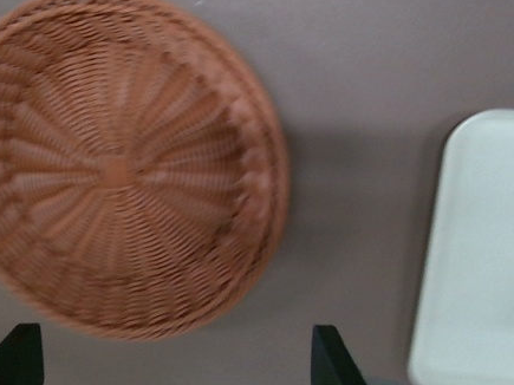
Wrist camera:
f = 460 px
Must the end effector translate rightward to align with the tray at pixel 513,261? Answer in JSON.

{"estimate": true}

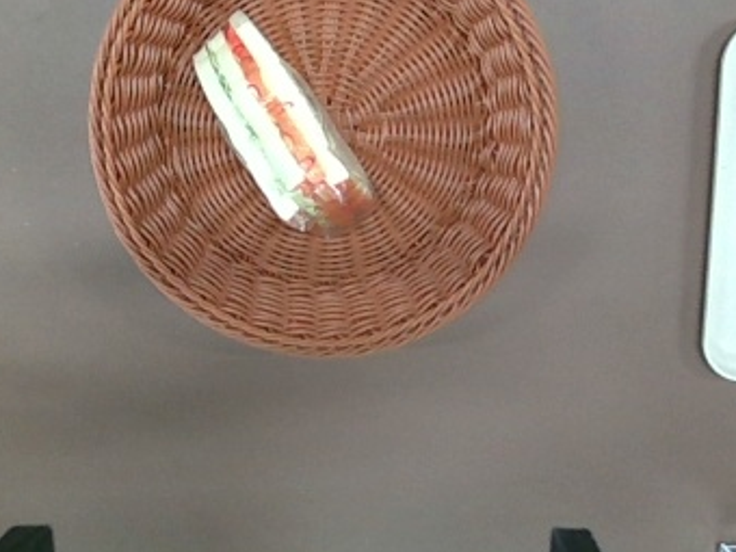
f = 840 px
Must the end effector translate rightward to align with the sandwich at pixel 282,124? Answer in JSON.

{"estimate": false}

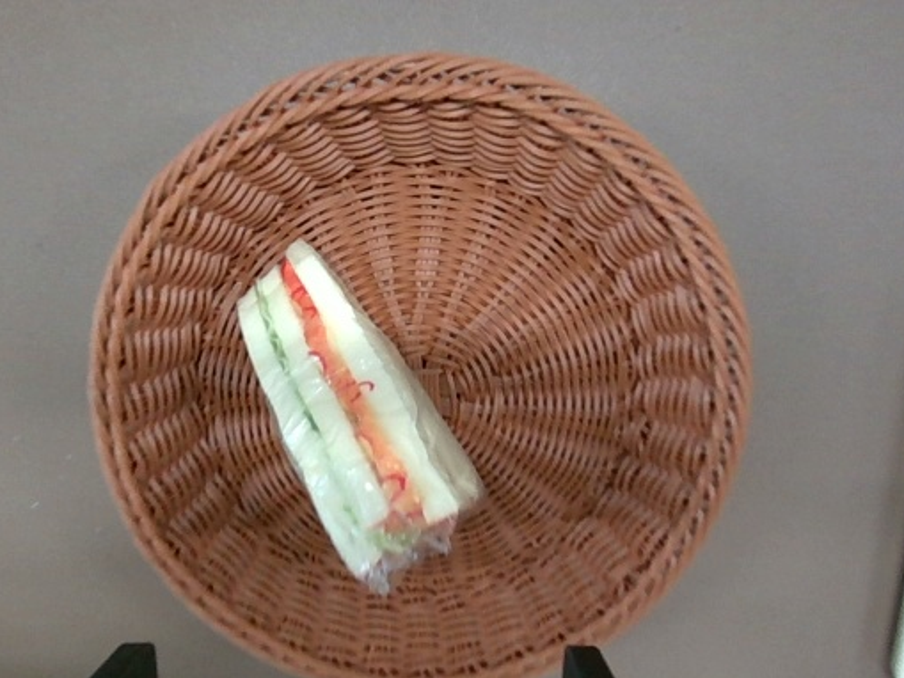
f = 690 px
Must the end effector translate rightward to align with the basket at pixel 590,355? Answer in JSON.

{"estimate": true}

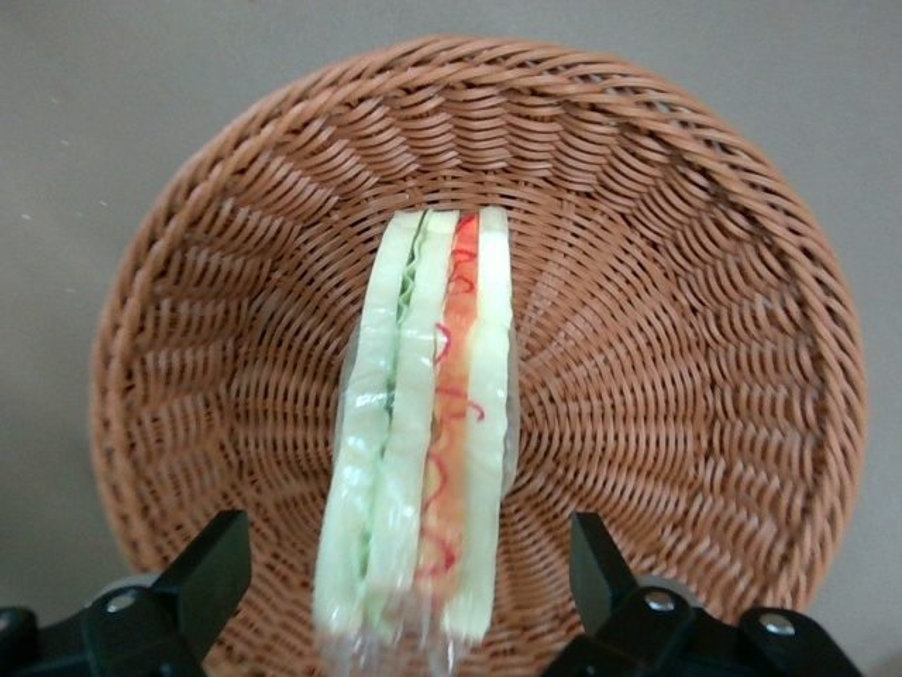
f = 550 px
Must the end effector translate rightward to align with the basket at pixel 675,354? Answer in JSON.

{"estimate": true}

